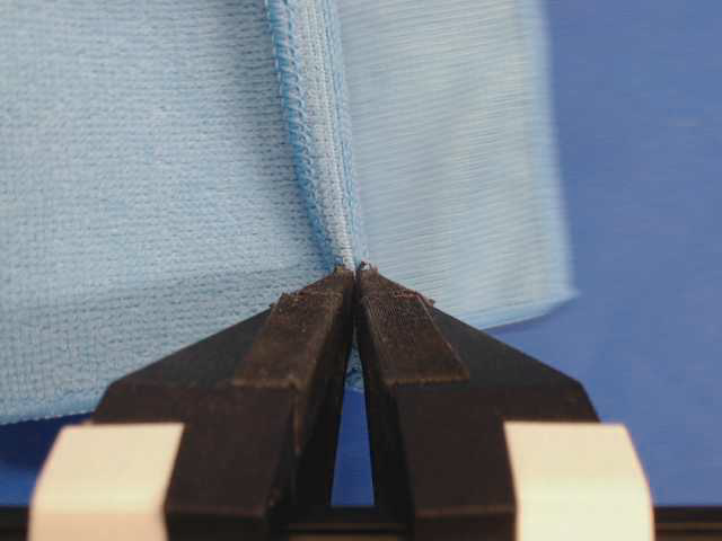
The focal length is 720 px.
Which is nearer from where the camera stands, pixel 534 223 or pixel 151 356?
pixel 151 356

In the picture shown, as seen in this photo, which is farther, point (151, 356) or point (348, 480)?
point (348, 480)

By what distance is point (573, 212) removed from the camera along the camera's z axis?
17.0 centimetres

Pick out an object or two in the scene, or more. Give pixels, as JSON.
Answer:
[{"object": "stitched hem", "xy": [317, 135]}]

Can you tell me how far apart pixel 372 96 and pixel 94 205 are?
0.218ft

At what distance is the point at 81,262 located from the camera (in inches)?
5.77

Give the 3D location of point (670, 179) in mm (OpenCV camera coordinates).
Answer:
(78, -21, 174)

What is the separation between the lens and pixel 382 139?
16.6 cm

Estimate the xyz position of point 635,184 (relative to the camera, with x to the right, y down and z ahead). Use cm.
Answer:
(7.0, -2.0, 17.3)

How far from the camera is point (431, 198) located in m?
0.166

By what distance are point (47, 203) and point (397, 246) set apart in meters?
0.075

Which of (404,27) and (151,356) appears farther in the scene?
(404,27)

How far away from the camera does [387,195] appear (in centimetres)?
16.5

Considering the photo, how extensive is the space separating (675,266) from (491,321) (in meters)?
0.055

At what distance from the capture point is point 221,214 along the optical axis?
0.489ft

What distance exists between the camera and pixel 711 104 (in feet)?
0.573

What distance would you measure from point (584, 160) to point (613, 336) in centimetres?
7.0

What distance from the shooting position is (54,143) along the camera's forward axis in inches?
5.80
